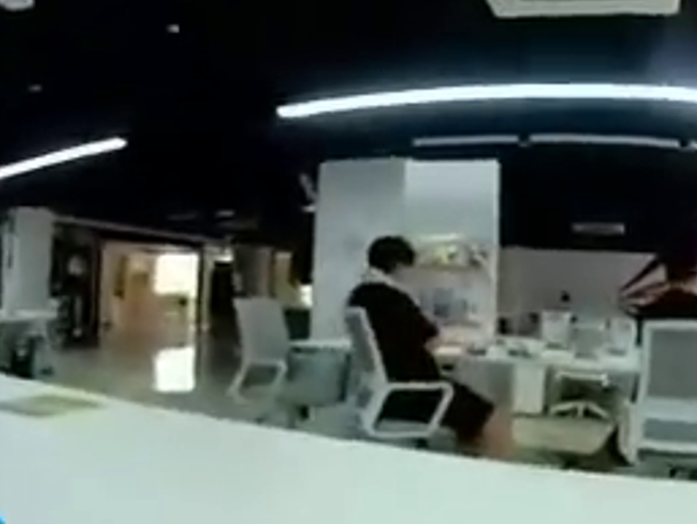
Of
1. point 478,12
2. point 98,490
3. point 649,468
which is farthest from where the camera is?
point 478,12

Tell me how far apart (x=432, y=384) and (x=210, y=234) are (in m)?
3.059

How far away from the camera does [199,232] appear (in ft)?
16.194

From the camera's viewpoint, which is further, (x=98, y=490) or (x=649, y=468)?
(x=649, y=468)

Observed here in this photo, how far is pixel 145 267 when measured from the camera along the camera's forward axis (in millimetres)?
4824

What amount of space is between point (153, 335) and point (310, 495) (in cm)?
437.5

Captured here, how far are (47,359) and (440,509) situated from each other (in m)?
4.812

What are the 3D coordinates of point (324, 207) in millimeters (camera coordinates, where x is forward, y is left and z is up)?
(5092, 213, 484)

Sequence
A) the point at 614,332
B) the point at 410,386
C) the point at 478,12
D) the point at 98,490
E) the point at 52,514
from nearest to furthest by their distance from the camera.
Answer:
the point at 52,514 < the point at 98,490 < the point at 410,386 < the point at 478,12 < the point at 614,332

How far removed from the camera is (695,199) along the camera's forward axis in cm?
440.1

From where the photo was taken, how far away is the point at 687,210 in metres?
4.413

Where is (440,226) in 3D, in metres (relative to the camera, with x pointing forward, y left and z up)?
(4.170, -0.672, 0.265)

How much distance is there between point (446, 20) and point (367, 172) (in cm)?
222.1

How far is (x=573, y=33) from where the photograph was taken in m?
2.817

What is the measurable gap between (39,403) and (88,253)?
4.044m

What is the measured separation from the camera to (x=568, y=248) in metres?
4.841

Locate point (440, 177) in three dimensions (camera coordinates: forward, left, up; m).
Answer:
(4.284, -0.694, 0.643)

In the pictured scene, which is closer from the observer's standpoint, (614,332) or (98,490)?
(98,490)

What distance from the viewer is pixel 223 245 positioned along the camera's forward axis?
495.7 cm

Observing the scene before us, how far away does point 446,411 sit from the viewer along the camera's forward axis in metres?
2.501

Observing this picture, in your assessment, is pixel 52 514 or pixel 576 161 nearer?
pixel 52 514

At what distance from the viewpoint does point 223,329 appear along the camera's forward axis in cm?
483.0

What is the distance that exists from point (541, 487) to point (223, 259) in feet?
14.489
